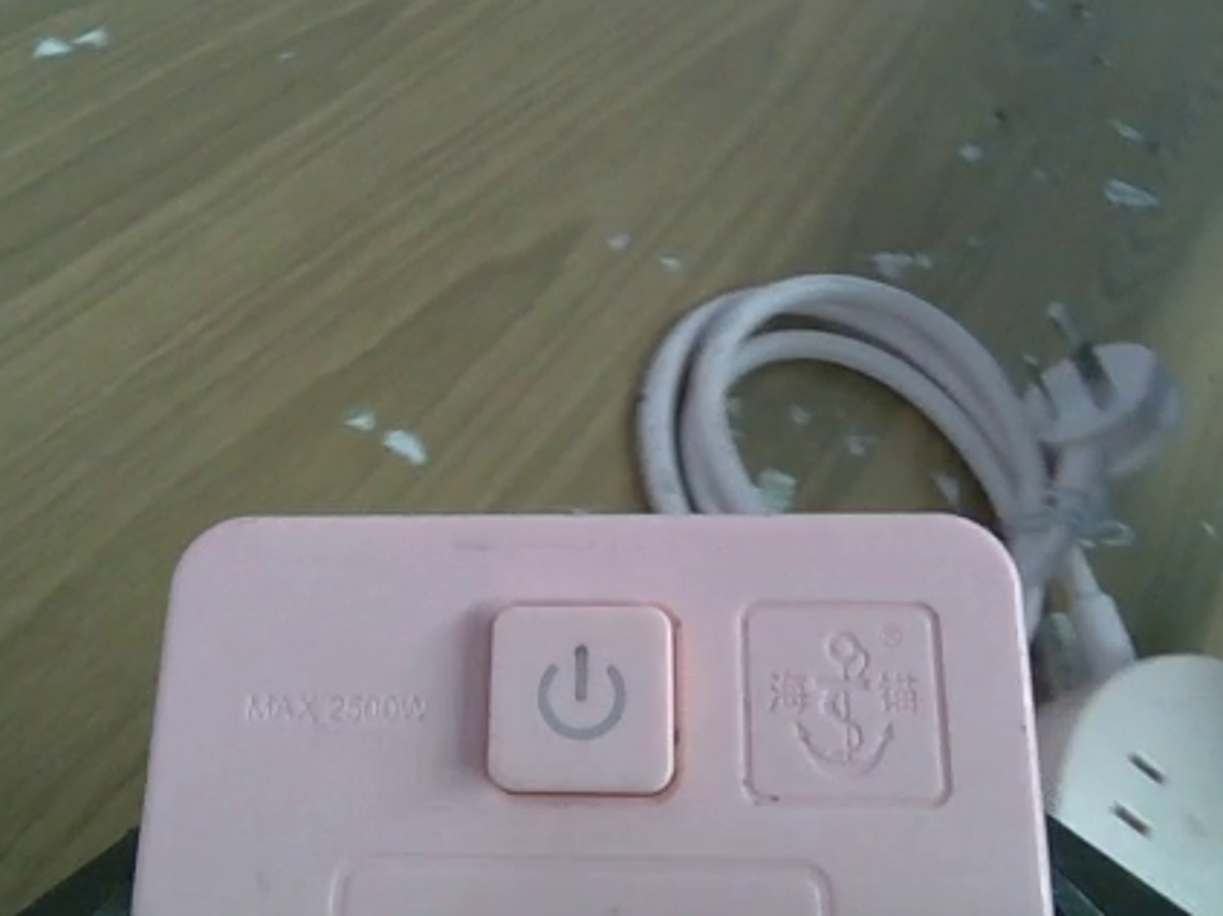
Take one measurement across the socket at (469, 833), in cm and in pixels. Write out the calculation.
True span: about 5.7 cm
Edge pixels: (143, 833), (1042, 833)
Span in pixels = 1042 - 143 = 899 px
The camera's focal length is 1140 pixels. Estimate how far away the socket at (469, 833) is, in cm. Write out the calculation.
Distance from the camera = focal length * true span / span in pixels = 1140 * 5.7 / 899 = 7.2 cm
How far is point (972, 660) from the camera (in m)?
0.073
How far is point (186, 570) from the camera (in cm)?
7.9
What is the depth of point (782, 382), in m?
0.279
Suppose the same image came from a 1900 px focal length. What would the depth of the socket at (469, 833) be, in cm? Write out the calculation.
Distance from the camera = focal length * true span / span in pixels = 1900 * 5.7 / 899 = 12.0 cm
